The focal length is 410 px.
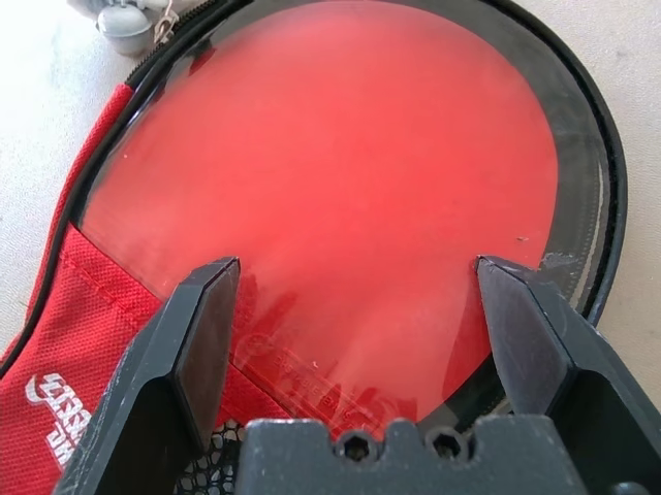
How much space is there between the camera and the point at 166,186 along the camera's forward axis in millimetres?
140

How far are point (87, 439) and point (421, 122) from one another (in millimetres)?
128

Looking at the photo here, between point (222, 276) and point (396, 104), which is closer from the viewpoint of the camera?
point (222, 276)

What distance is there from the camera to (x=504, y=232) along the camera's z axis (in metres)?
0.126

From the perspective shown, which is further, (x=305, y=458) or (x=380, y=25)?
(x=380, y=25)

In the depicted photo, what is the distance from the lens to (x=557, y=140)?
13.6 centimetres

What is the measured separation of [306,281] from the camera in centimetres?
12.4

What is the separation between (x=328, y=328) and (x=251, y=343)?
23mm

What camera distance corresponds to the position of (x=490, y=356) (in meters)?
0.114

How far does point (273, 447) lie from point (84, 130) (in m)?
0.168

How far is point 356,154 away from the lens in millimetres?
138

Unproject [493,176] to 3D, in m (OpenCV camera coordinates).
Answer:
(0.055, -0.023, 0.132)

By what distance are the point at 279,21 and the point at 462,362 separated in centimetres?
14.1

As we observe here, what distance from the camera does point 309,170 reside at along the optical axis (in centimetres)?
13.7

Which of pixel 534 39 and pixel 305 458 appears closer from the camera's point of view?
pixel 305 458

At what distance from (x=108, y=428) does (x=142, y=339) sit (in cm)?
2.0

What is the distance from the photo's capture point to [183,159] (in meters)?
0.143

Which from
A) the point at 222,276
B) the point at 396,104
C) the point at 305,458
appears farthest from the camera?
the point at 396,104

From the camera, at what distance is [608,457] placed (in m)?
0.070

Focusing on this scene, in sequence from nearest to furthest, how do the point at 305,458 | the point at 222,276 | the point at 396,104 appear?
the point at 305,458 < the point at 222,276 < the point at 396,104

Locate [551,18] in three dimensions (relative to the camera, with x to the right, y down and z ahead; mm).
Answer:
(93, -94, 165)

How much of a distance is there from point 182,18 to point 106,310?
0.380 feet

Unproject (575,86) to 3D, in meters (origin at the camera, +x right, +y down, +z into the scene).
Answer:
(0.089, -0.057, 0.142)
